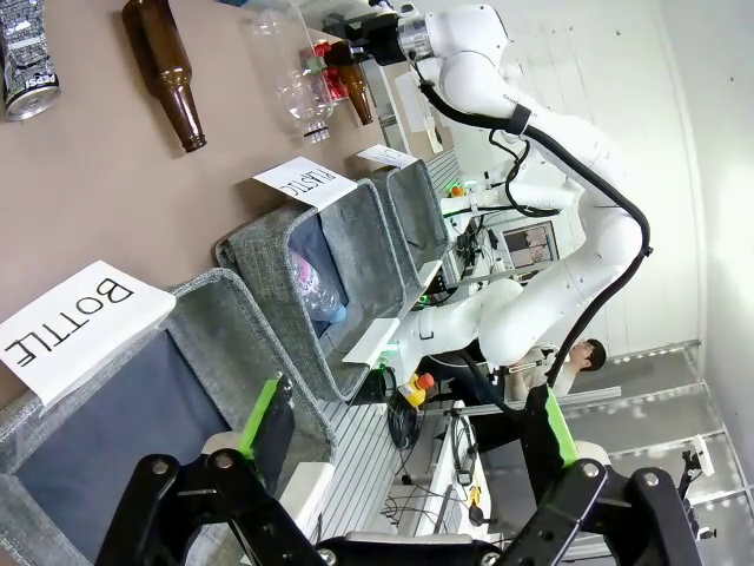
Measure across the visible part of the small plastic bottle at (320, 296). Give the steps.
True size ≈ 10.3 cm
Opposite edges: (306, 260), (331, 322)
Apparent size = √((331 - 306)² + (322 - 260)²) = 67 px
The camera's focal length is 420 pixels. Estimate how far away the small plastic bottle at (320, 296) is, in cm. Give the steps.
Distance = focal length · true size / apparent size = 420 · 10.3 / 67 = 64.6 cm
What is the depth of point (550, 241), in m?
2.785
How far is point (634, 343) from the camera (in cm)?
354.8
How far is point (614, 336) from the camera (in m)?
3.574
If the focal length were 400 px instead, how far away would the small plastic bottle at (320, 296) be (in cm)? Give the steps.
Distance = focal length · true size / apparent size = 400 · 10.3 / 67 = 61.5 cm
